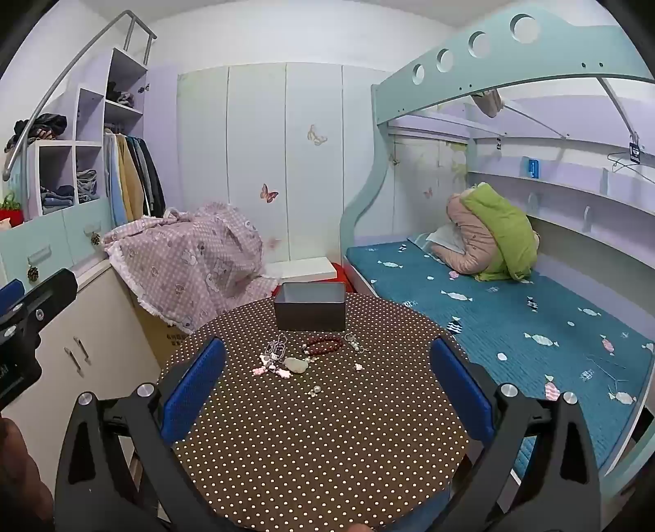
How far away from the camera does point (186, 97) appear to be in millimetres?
1234

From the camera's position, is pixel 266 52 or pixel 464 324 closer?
pixel 464 324

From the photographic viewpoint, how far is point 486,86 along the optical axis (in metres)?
0.58

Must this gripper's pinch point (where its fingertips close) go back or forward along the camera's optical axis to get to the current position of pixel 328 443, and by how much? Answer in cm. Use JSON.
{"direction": "forward", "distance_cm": 13.7}

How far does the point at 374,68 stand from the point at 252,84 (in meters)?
0.90

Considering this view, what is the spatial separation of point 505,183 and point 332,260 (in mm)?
1468

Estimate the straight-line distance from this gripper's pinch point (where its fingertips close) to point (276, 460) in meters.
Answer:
0.24

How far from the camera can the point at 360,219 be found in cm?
182.3

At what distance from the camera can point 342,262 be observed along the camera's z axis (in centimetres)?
186.8

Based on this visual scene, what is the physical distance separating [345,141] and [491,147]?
1201 mm

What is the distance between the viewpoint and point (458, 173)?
1.85 m

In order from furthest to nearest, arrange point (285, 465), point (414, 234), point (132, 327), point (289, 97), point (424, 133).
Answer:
point (414, 234) > point (424, 133) > point (289, 97) > point (132, 327) > point (285, 465)

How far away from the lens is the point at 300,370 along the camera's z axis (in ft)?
1.30

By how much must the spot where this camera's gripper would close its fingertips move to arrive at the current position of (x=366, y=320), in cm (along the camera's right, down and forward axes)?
(8.4, 8.1, 41.0)

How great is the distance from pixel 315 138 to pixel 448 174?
3.677 ft

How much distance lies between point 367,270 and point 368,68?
4.902ft

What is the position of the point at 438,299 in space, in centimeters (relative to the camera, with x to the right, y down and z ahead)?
(53.7, 16.0, 113.3)

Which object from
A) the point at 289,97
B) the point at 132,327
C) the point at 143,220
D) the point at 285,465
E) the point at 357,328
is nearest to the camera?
the point at 285,465

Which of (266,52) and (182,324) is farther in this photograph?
(266,52)

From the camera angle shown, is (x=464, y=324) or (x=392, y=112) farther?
(x=392, y=112)

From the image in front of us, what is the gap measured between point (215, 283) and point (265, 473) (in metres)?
0.92

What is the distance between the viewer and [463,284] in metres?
1.26

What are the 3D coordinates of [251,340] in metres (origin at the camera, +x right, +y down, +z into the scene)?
(-0.153, 0.151, 0.482)

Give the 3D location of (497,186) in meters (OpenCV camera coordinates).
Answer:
(1.298, -0.610, 1.539)

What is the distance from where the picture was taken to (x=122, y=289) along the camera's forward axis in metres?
0.89

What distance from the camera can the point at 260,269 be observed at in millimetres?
1513

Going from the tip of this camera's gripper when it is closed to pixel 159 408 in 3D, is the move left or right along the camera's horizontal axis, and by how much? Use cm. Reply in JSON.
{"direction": "left", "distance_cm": 5.5}
